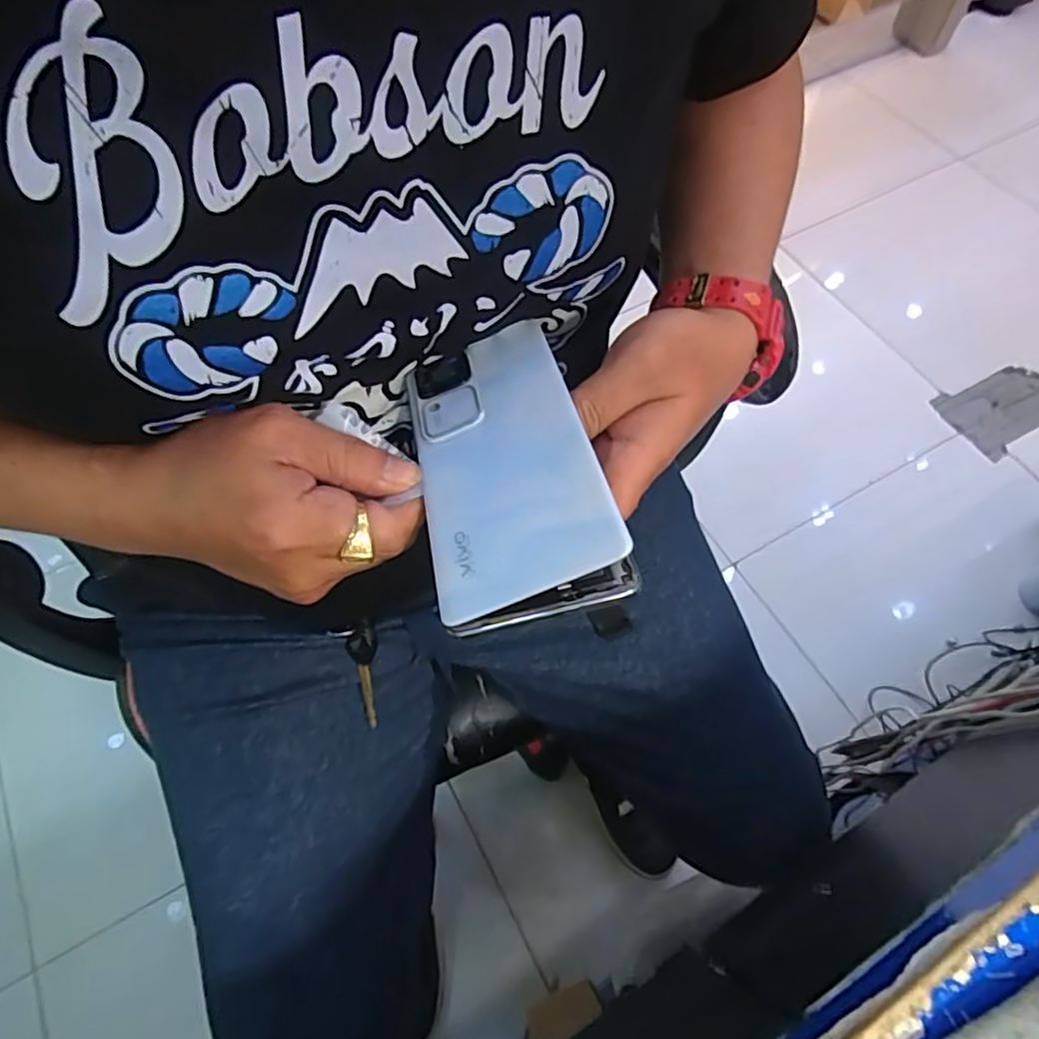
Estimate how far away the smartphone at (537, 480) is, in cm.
28.0
